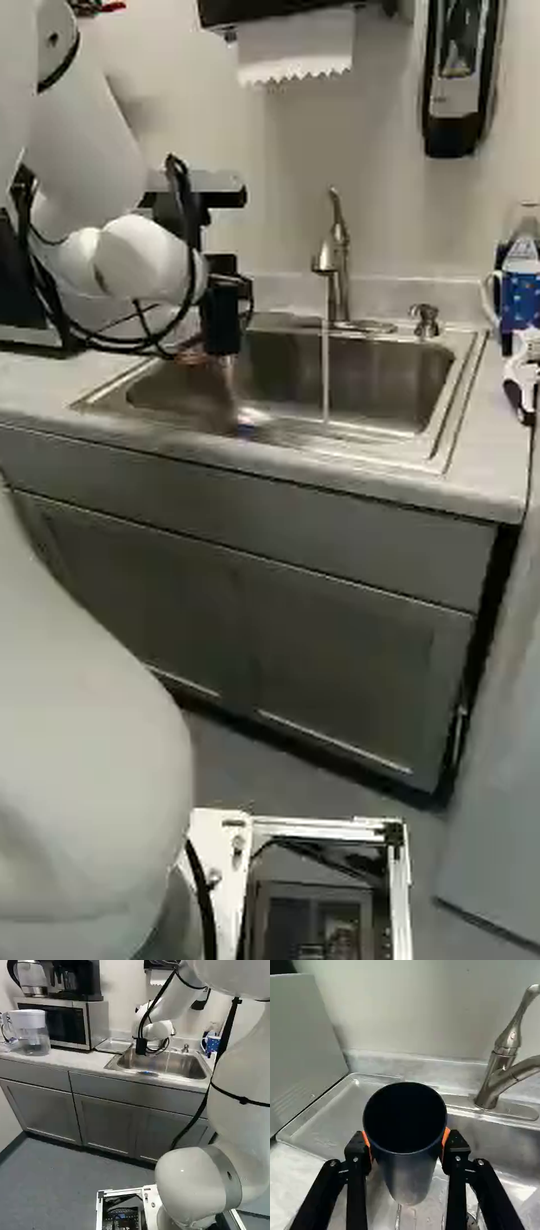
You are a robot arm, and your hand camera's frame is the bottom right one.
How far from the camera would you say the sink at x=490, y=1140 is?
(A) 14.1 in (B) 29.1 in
(A) 14.1 in
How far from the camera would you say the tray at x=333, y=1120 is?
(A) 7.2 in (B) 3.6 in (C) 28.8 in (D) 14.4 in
(D) 14.4 in
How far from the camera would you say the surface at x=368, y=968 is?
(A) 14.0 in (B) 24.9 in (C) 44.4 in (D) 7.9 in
(A) 14.0 in
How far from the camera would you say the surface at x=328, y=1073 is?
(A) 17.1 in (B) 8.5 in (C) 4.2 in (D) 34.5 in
(A) 17.1 in
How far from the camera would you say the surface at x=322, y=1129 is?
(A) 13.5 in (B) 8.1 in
(A) 13.5 in
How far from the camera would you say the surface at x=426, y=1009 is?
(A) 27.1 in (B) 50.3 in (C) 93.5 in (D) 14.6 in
(D) 14.6 in
